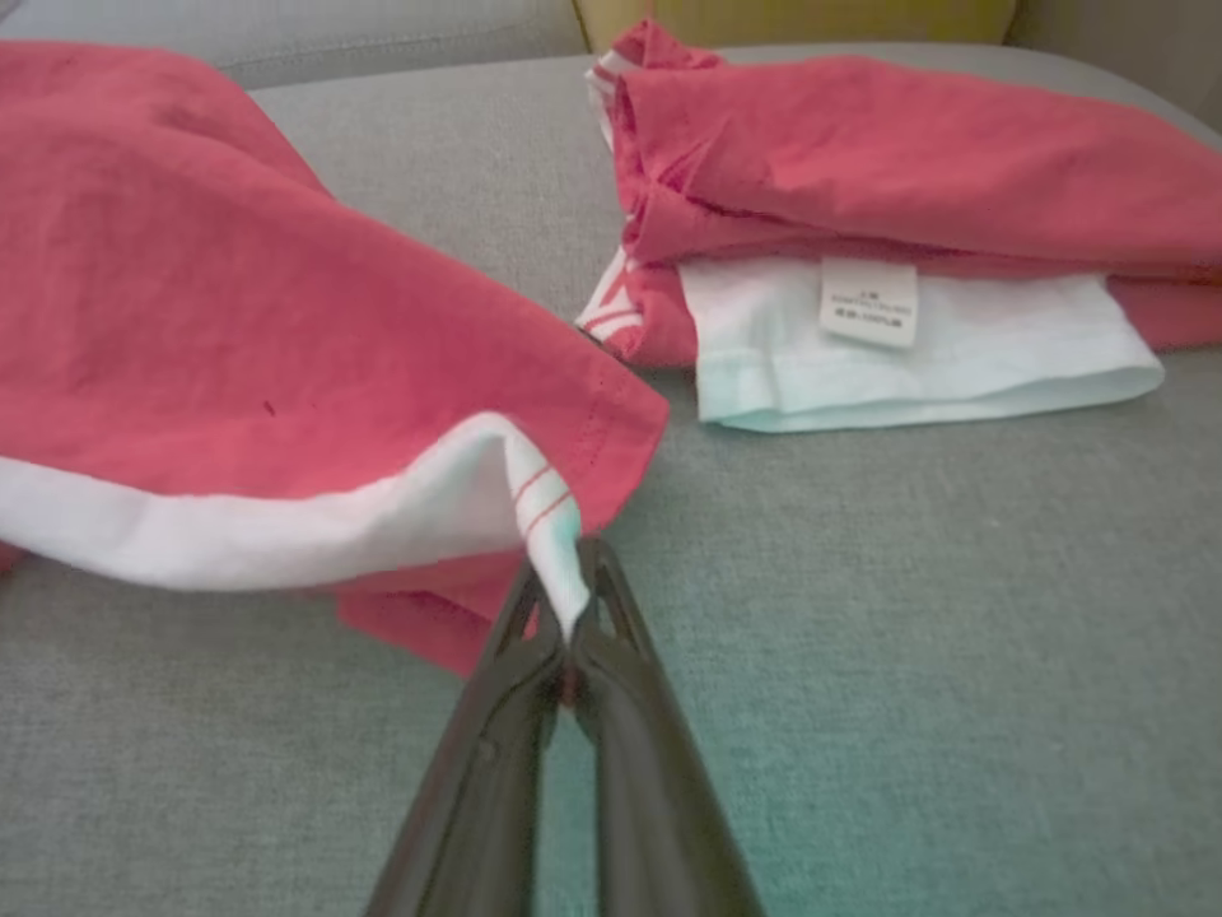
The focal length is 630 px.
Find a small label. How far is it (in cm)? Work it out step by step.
Pixel: (868, 288)
Edge pixels: (821, 299), (917, 306)
Apparent span = sqrt((917 - 821)**2 + (306 - 299)**2) = 96 px
Real span ~ 2.6 cm
Distance = focal length * real span / apparent span = 630 * 2.6 / 96 = 17.1 cm
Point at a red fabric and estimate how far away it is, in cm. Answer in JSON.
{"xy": [857, 157], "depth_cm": 18.0}
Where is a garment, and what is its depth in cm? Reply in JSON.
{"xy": [116, 364], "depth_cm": 14.5}
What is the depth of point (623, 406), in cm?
14.3
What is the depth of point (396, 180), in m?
0.244
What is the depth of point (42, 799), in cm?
13.3
